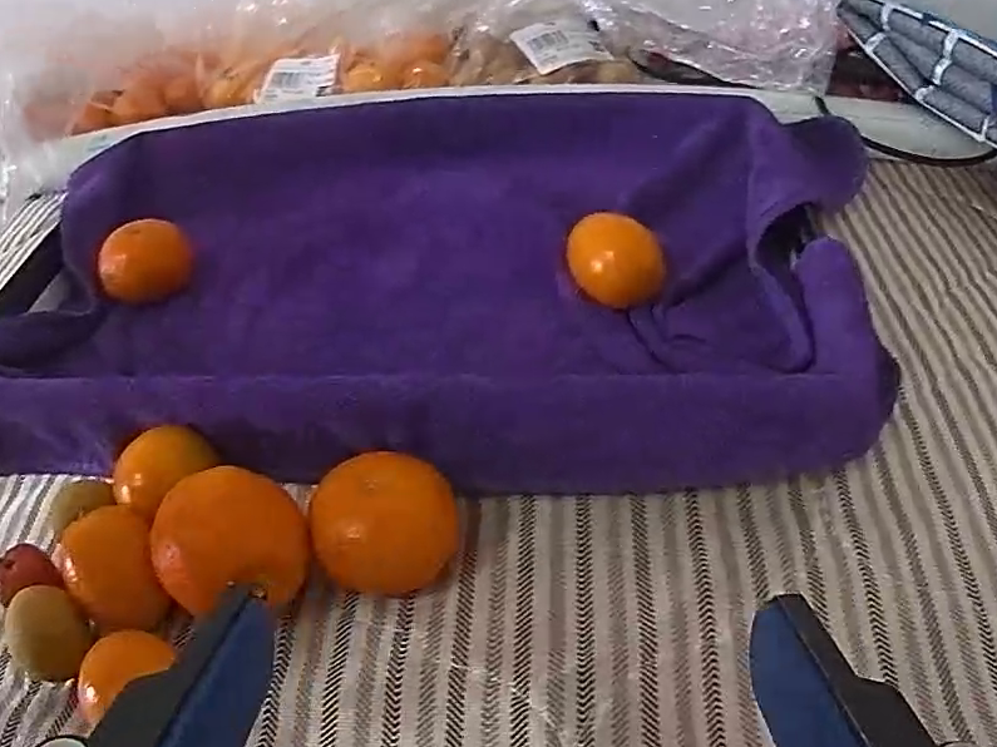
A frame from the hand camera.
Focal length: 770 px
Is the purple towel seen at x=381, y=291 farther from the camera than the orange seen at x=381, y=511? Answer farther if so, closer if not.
Farther.
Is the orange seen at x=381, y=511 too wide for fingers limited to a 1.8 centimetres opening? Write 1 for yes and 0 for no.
1
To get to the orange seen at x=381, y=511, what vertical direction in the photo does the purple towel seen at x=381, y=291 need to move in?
Down.
